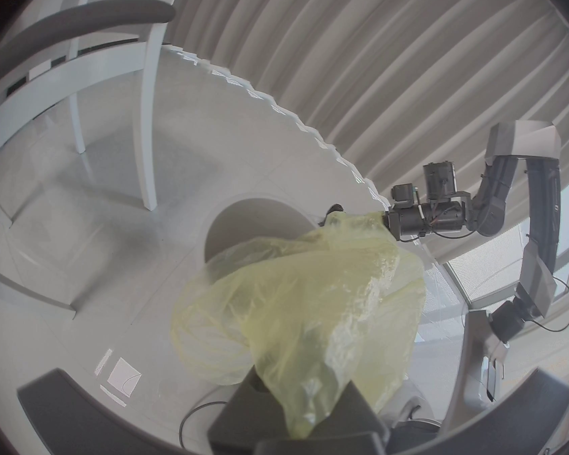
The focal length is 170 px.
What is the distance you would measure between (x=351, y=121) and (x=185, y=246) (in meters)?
1.213

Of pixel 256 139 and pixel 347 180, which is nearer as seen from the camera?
pixel 256 139

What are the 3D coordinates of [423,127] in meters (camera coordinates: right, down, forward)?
(0.878, -0.652, 0.825)

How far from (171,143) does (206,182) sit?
0.756 feet

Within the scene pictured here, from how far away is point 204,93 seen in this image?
82.6 cm

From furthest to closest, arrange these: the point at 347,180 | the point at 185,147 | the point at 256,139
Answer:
the point at 347,180 → the point at 256,139 → the point at 185,147

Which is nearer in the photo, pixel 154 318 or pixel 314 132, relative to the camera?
pixel 154 318

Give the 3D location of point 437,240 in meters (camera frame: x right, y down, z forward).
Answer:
(1.360, 0.106, 1.223)

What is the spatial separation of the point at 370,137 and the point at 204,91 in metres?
1.104

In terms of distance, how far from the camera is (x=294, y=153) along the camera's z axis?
3.010 feet

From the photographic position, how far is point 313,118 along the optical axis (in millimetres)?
1112

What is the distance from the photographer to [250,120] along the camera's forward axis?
885mm

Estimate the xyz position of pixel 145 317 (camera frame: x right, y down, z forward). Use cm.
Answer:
(-30.6, 19.4, 29.3)

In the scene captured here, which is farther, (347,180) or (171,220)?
(347,180)

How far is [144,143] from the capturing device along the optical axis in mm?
255

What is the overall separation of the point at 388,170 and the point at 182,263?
1.370 m

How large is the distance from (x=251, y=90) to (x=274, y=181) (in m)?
0.976

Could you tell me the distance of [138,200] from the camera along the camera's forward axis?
1.324 feet

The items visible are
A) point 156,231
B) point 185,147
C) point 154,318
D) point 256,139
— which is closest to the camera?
point 154,318

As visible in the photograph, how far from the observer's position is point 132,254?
1.117 feet

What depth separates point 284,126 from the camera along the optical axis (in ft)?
3.453

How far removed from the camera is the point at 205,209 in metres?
0.501

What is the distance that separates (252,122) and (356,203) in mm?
766
